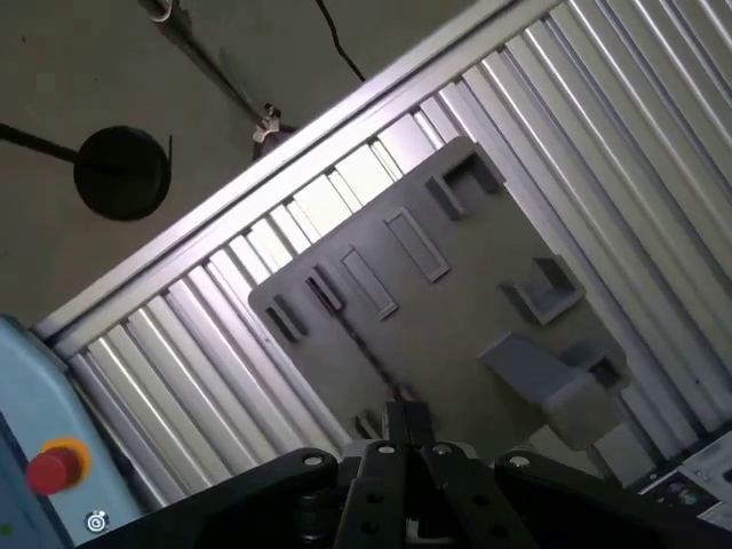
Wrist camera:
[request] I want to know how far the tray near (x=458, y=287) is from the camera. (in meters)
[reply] 0.339
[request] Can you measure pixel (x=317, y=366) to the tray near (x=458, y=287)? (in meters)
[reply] 0.121
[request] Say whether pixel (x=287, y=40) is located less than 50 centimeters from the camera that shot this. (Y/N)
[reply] N.
